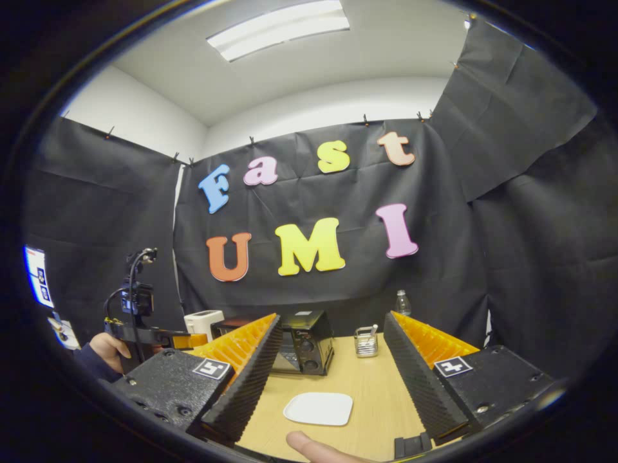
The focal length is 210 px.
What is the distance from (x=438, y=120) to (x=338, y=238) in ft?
3.67

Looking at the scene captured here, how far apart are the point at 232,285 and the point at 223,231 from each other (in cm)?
39.2

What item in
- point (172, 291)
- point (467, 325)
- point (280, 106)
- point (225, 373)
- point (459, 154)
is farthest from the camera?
point (280, 106)

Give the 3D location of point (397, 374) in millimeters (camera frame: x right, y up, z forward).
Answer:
(220, -430, 381)

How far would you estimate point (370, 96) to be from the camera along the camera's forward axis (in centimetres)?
176.8

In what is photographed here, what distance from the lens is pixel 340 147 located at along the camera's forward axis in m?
1.25

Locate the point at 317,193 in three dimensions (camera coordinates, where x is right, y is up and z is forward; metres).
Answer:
(0.048, 0.249, 1.189)

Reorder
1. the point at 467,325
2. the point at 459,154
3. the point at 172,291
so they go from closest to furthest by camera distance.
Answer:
the point at 467,325 → the point at 459,154 → the point at 172,291

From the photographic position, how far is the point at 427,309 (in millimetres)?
812

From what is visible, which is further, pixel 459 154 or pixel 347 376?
pixel 459 154

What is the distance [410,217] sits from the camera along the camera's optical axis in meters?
0.96

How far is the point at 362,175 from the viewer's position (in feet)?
3.78

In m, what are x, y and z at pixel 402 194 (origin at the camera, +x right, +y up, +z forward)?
(0.504, 0.232, 1.023)

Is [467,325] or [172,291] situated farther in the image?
[172,291]

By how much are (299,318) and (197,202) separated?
1266 millimetres

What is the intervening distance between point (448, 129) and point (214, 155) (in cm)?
174.5

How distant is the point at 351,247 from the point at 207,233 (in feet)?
3.10

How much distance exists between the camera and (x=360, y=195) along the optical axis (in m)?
1.11

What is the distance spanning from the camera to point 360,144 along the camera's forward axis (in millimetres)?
1233

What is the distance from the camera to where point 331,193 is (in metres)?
1.17

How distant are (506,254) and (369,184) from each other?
2.783 feet

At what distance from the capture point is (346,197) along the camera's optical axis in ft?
3.76

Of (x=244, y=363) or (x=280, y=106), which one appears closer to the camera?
(x=244, y=363)
